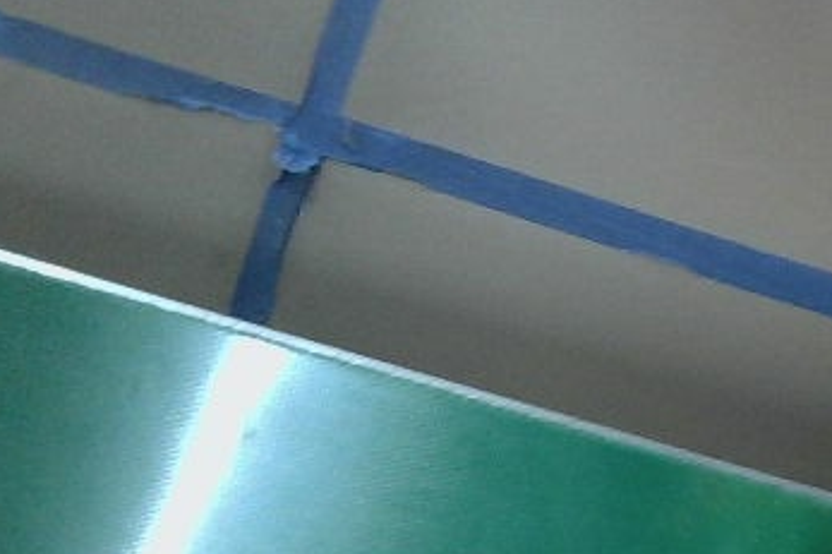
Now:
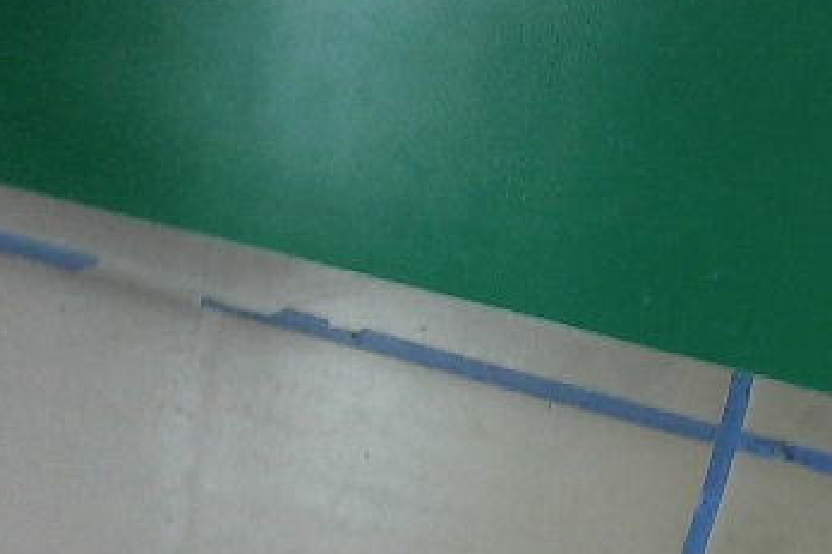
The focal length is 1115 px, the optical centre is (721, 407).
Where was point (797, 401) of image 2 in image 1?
out of view
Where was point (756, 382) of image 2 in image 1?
out of view
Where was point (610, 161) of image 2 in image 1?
out of view
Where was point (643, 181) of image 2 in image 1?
out of view
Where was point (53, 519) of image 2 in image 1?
out of view
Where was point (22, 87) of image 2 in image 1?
out of view
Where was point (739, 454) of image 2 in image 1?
out of view
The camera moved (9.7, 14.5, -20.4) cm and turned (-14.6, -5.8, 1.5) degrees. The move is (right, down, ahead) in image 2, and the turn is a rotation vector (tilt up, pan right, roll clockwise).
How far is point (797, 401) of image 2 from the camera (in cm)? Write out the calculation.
In image 1: out of view, so can't triangulate
Depth by eye ≈ 51.0 cm
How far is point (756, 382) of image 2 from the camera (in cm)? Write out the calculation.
In image 1: out of view, so can't triangulate
Depth by eye ≈ 50.8 cm
